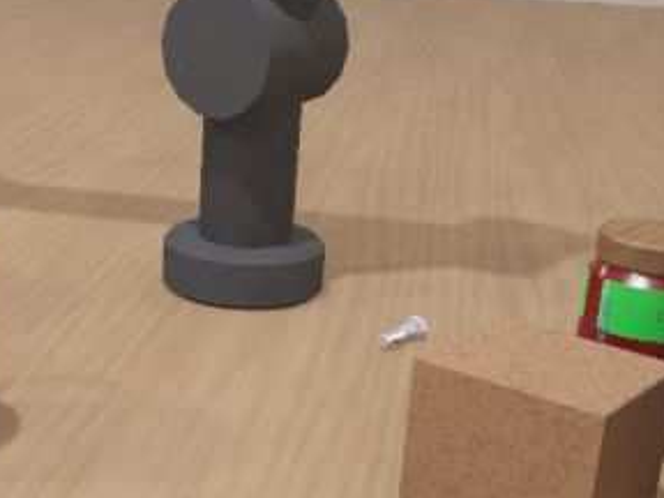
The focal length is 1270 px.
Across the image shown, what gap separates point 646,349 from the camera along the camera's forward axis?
1.985ft

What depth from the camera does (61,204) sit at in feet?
3.303

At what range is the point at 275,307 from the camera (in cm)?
79.6

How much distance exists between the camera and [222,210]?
2.614 ft

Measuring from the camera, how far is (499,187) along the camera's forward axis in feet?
3.850

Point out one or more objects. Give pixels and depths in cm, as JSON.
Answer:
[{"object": "box", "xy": [538, 436], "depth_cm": 51.6}]

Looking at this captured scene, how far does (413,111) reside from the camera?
5.014ft
